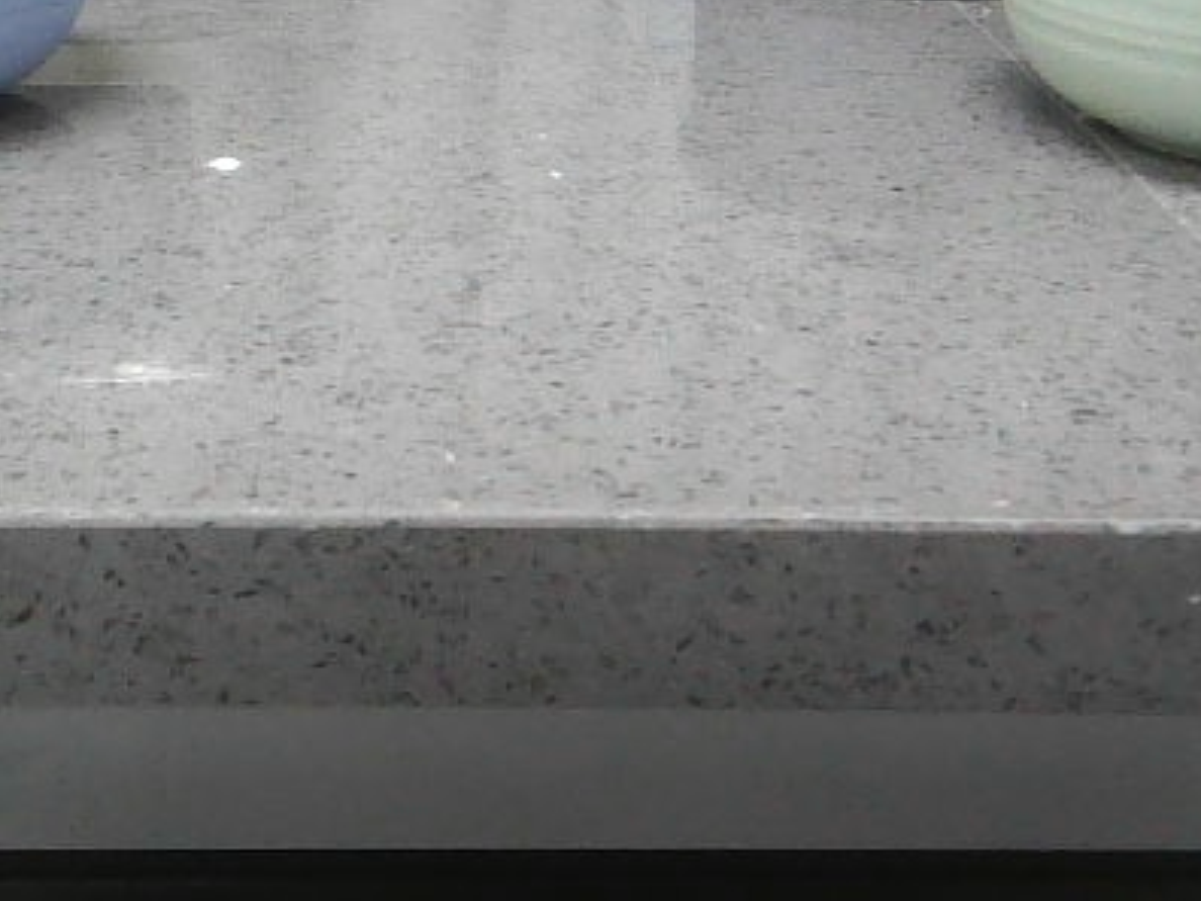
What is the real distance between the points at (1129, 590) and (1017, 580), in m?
0.02
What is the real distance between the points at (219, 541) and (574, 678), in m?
0.07
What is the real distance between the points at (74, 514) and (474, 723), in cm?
8.9
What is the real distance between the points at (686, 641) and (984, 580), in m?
0.05
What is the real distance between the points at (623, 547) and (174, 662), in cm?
7.9
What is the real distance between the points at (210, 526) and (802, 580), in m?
0.10
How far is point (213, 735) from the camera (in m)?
0.29
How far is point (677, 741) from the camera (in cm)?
28.6
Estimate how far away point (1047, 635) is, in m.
0.25
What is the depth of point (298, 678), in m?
0.26
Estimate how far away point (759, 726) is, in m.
0.28
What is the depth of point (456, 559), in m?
0.25
